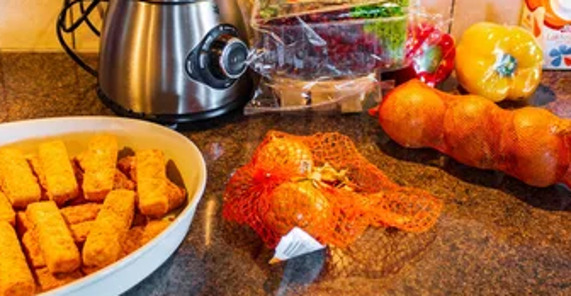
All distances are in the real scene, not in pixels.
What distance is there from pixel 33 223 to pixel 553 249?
0.51 metres

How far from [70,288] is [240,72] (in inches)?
16.1

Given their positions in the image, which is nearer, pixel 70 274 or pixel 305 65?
pixel 70 274

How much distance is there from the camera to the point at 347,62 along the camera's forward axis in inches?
39.0

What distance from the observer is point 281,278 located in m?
0.74

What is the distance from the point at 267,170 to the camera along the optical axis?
815 millimetres

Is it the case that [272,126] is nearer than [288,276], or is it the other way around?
[288,276]

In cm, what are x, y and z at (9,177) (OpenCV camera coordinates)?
(-28, 3, 78)

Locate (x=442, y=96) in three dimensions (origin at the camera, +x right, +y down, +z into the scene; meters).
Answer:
(0.19, -0.06, 0.93)

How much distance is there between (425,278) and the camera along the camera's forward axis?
75cm

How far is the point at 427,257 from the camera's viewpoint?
0.78 metres

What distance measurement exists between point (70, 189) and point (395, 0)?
0.46m

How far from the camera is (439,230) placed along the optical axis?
0.81m

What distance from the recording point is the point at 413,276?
2.46ft

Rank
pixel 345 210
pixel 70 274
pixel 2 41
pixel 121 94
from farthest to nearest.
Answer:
pixel 2 41 > pixel 121 94 > pixel 345 210 > pixel 70 274

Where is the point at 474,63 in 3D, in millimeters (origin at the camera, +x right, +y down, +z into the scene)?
(251, -112, 1042)

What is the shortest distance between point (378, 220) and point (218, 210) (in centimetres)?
17

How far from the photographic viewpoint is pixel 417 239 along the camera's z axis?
80 cm

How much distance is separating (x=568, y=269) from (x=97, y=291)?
17.5 inches

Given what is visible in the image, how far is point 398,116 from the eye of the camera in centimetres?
92

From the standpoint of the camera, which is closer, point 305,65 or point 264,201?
point 264,201

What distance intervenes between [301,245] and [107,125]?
28 centimetres

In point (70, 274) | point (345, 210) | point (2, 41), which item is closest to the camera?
point (70, 274)
